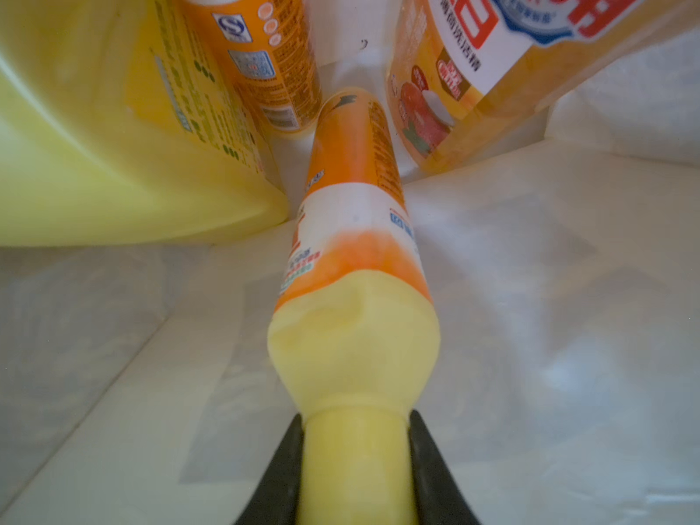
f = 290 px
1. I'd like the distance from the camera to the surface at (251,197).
Roughly 0.161 meters.
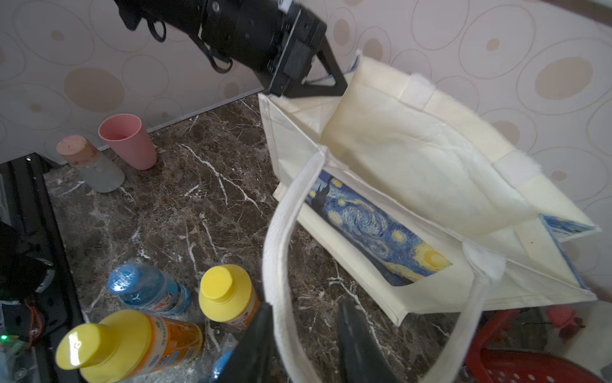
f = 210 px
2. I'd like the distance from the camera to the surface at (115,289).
Roughly 0.244 meters.
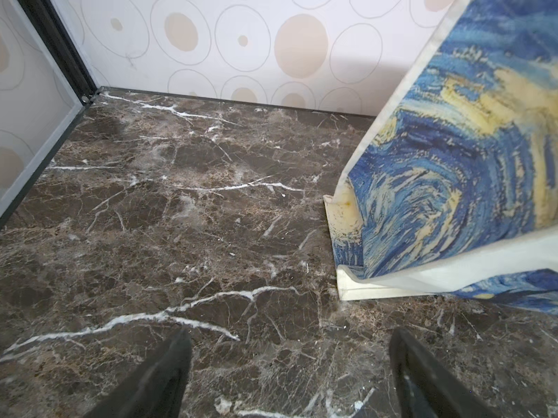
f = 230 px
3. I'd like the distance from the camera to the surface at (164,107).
Roughly 0.467 meters.
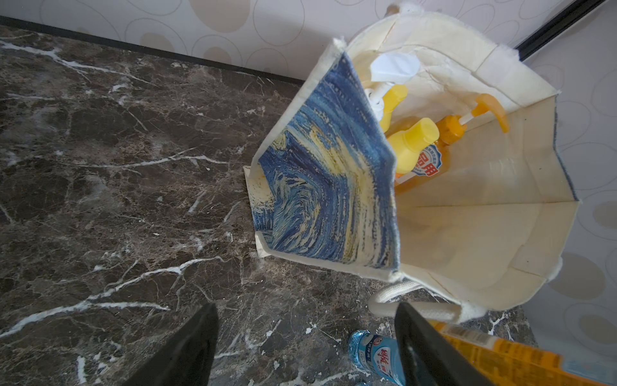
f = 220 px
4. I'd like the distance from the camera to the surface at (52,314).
Roughly 0.244 meters.
